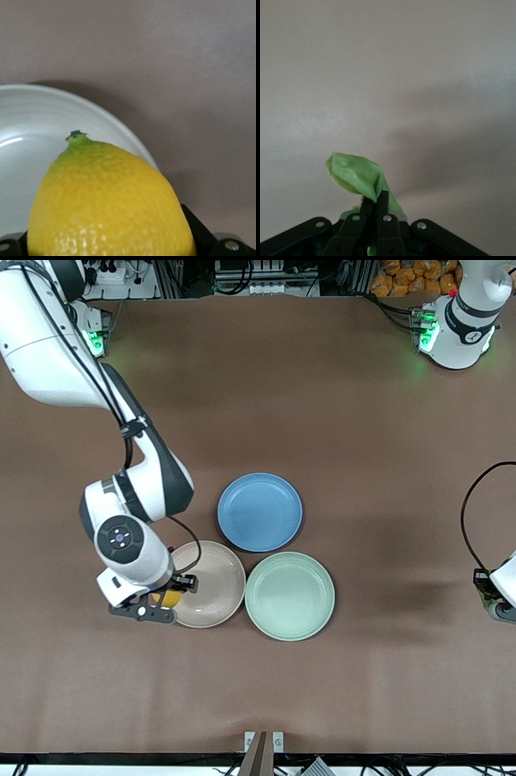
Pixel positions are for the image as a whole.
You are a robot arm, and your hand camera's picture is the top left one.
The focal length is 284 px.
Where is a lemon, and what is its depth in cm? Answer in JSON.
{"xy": [112, 211], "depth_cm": 9.4}
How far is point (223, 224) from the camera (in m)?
0.21
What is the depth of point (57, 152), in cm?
19.7
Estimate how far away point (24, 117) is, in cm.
19.1
